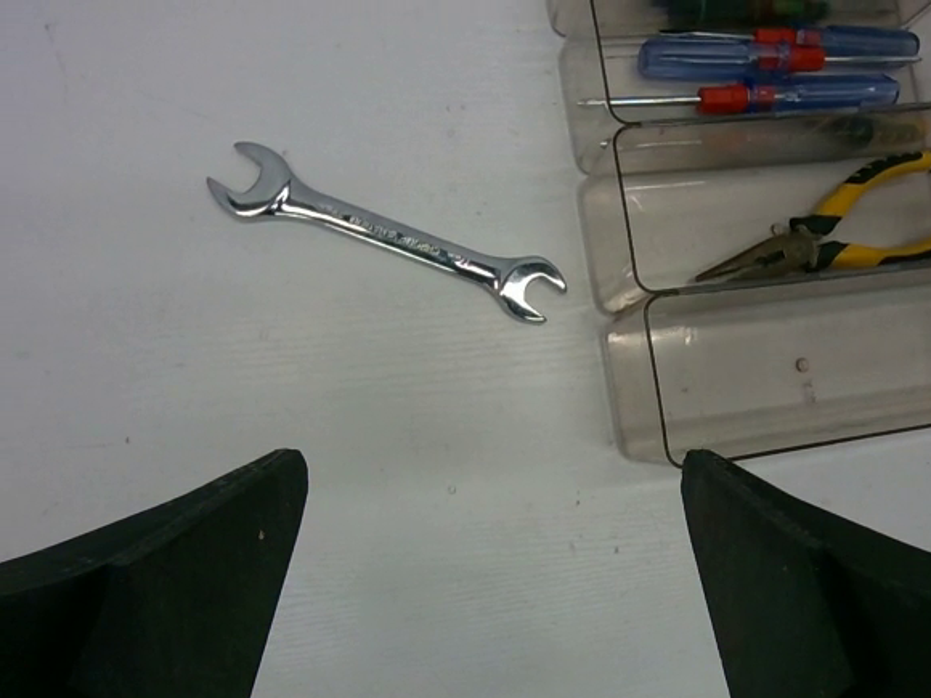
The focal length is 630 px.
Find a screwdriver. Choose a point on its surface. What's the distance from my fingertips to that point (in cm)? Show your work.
Where the fingertips would meet: at (491, 462), depth: about 14.9 cm
Screwdriver: at (803, 92), depth: about 34.1 cm
Ahead = object depth - fingertip depth = 34.1 - 14.9 = 19.2 cm
Right of the fingertips: about 16.4 cm
Down from the fingertips: about -18.2 cm
Distance = sqrt(ahead^2 + right^2 + down^2) = sqrt(19.2^2 + 16.4^2 + (-18.2)^2) = 31.1 cm
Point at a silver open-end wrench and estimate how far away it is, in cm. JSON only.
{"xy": [278, 196], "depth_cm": 30.7}
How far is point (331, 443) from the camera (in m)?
0.304
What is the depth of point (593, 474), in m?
0.324
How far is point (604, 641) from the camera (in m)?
0.318
